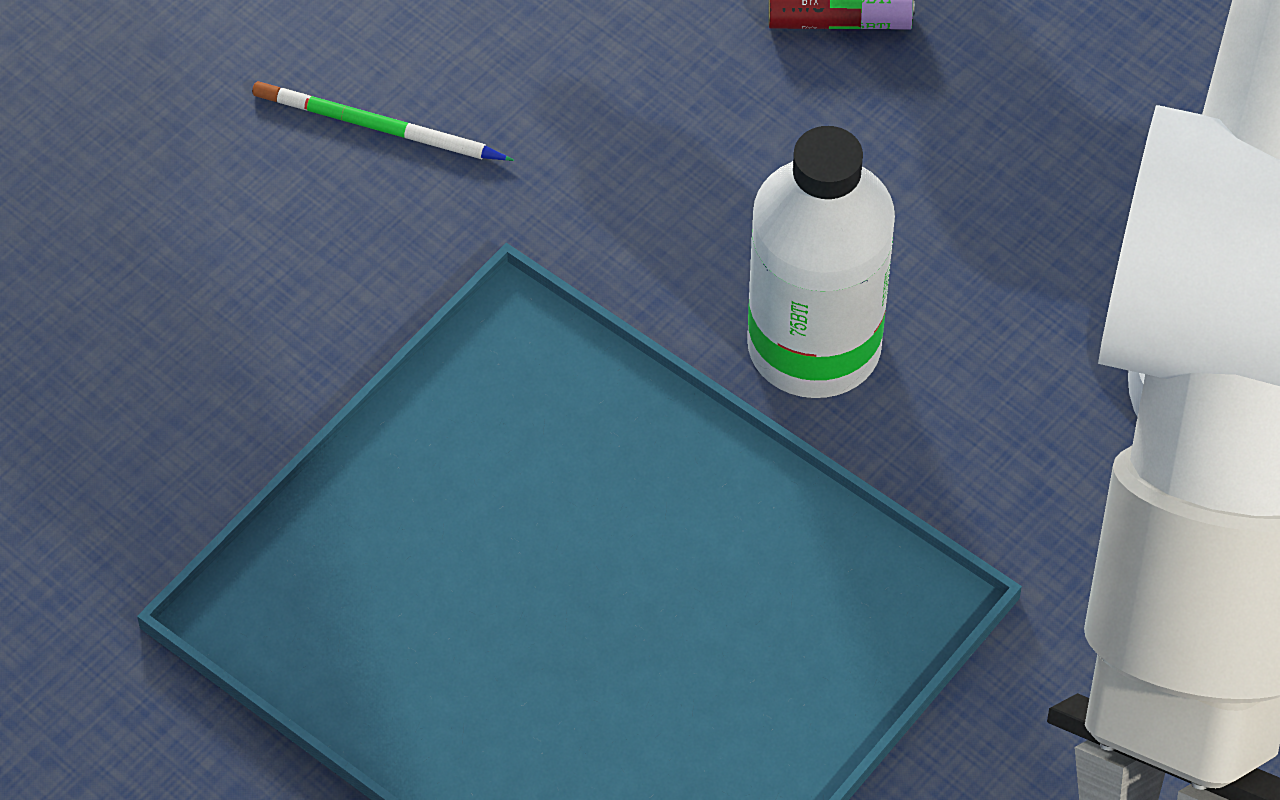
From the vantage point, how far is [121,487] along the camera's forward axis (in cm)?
171.6

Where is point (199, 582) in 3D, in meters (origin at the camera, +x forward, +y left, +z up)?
(1.686, 0.197, -0.082)

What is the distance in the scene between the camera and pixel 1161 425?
115.6 centimetres

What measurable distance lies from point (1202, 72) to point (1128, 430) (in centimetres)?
21.1

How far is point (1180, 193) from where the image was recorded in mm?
1119

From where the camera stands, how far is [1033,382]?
1746 millimetres

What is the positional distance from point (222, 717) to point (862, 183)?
36.5cm

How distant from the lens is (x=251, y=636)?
167.2 cm

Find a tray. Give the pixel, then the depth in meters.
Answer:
(574, 578), 1.687 meters

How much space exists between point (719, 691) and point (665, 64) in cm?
34.7

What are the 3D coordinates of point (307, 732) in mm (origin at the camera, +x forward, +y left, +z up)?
(1637, 144, -144)

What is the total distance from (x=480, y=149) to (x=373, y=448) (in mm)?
171

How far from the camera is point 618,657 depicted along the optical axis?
5.466ft

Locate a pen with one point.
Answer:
(376,122)

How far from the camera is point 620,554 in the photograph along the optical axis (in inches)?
66.69

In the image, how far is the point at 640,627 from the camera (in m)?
1.67

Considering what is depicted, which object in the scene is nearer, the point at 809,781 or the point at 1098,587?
the point at 1098,587

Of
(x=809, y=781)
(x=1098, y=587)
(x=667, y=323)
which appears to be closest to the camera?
(x=1098, y=587)

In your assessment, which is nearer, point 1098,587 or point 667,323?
point 1098,587
